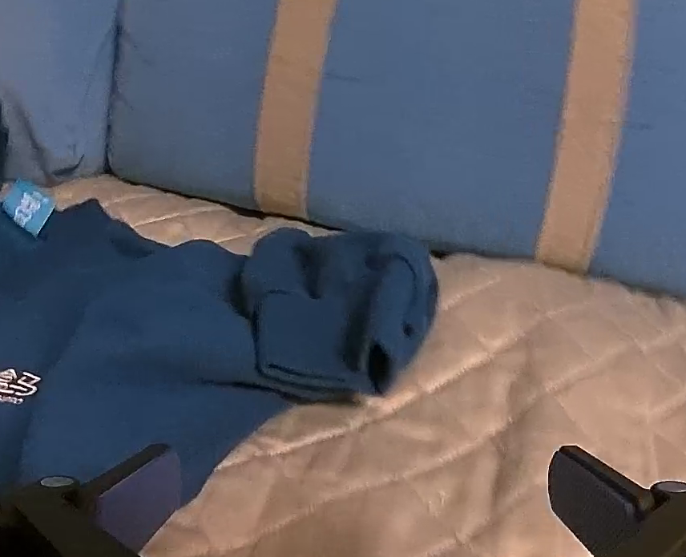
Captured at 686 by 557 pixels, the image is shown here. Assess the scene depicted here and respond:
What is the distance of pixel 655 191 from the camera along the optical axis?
1.233 ft

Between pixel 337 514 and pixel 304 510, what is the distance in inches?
0.56

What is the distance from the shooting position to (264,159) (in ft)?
1.48

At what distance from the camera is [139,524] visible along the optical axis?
0.10 metres

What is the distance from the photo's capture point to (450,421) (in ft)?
0.96

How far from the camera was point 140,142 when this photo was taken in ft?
1.59

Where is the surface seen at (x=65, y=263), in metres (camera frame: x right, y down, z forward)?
(-0.188, -0.012, 0.377)

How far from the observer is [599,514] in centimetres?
10.0

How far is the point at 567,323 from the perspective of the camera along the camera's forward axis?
345 mm

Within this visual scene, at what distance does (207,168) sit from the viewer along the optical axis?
470mm

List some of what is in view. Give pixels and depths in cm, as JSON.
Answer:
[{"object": "quilted bed", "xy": [518, 437], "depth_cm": 27.9}]

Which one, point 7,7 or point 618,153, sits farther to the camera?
point 7,7

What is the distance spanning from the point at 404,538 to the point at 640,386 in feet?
0.56

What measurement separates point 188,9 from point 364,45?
151 millimetres

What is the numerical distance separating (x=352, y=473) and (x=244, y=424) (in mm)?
54

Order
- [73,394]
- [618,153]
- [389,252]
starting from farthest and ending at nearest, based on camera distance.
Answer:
[618,153] → [389,252] → [73,394]

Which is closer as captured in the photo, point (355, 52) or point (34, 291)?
point (34, 291)

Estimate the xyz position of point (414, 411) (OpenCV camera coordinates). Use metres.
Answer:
(0.036, 0.068, 0.300)
